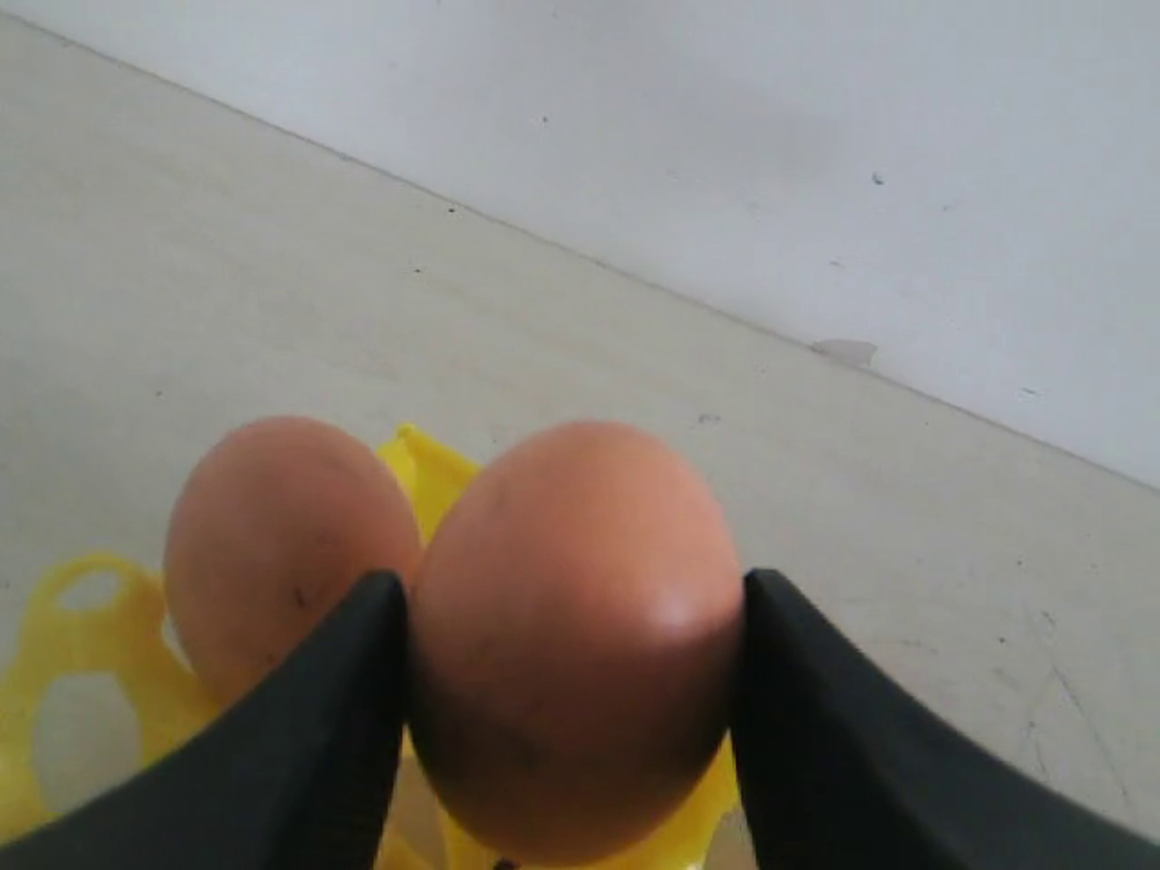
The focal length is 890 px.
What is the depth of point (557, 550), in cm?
9.5
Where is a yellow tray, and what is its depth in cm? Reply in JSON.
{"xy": [115, 638], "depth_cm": 14.7}
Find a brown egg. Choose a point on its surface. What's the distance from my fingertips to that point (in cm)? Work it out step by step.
Where the fingertips would meet: pixel (573, 634), depth: about 12.0 cm
Brown egg: pixel (577, 593), depth: about 9.2 cm
Ahead = object depth - fingertip depth = 9.2 - 12.0 = -2.8 cm
Right of the fingertips: about 0.1 cm
Down from the fingertips: about -1.2 cm
Distance = sqrt(ahead^2 + right^2 + down^2) = sqrt((-2.8)^2 + 0.1^2 + (-1.2)^2) = 3.0 cm
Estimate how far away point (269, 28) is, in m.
0.362
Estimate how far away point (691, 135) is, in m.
0.305
